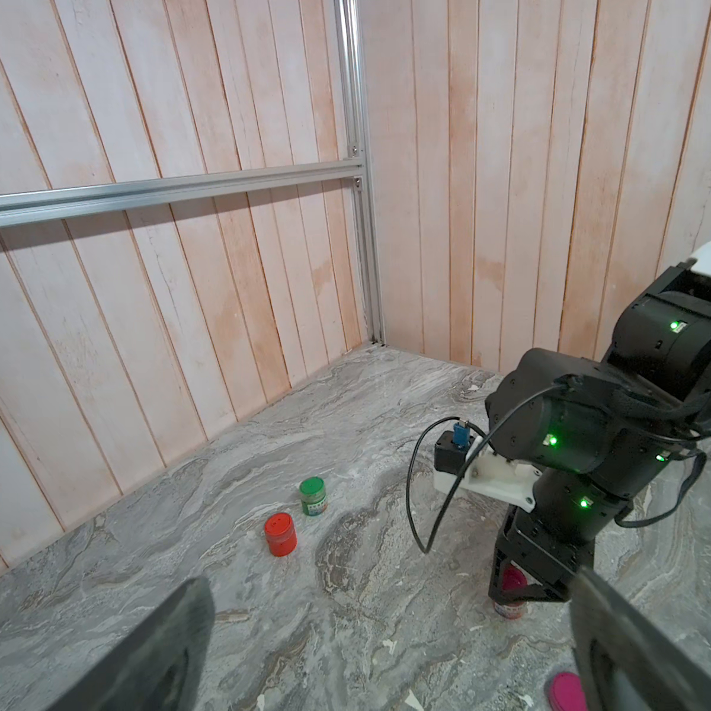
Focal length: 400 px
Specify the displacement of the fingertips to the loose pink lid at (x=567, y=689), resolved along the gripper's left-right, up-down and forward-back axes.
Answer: right: 14.2 cm; down: 27.2 cm; forward: 11.0 cm
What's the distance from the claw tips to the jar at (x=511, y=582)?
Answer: 31.0 cm
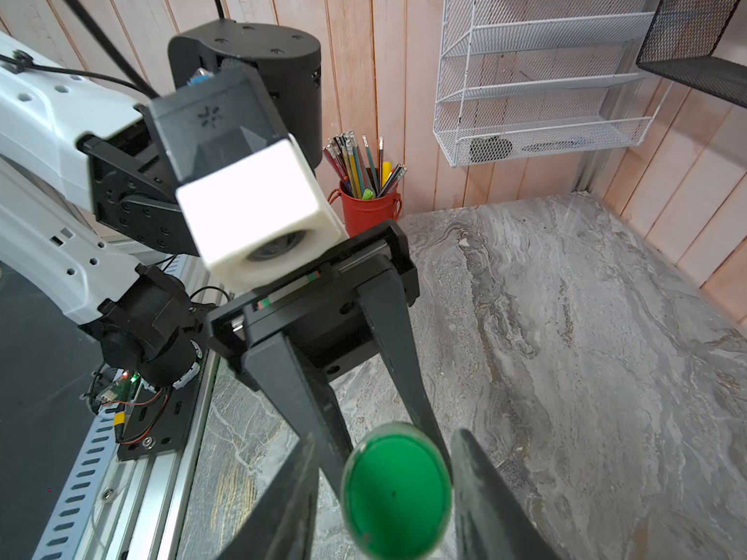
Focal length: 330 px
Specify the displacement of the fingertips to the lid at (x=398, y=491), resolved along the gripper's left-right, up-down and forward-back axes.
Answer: right: 0.2 cm; down: 0.6 cm; back: 0.7 cm
